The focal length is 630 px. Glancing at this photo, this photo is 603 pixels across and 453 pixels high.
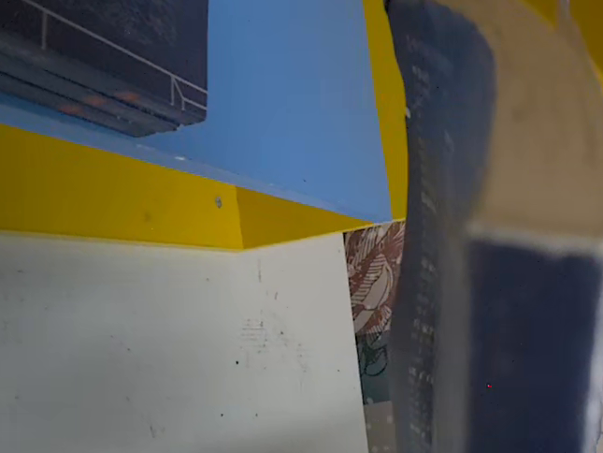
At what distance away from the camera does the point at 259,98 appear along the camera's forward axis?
1.126 ft

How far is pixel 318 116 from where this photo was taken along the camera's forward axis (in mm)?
411

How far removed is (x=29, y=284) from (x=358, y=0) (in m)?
0.31

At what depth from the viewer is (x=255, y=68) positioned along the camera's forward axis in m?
0.35

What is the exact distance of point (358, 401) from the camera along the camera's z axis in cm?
77.4

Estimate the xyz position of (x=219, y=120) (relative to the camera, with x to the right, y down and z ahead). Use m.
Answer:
(-0.032, -0.044, 0.304)

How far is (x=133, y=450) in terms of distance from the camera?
43.7 cm

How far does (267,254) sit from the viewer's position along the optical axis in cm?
64.0

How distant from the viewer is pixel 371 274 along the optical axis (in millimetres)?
864

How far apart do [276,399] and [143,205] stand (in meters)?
0.22

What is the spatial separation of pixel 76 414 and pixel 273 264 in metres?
0.27

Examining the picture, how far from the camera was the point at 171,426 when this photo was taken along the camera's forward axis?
0.47 meters

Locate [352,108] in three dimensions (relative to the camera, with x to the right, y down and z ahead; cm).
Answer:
(4.1, -8.1, 47.5)

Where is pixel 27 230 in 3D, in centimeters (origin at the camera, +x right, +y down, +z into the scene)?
(-13.3, 0.2, 38.7)

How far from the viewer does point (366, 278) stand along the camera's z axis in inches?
34.09

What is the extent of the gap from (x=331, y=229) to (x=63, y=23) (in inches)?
14.58
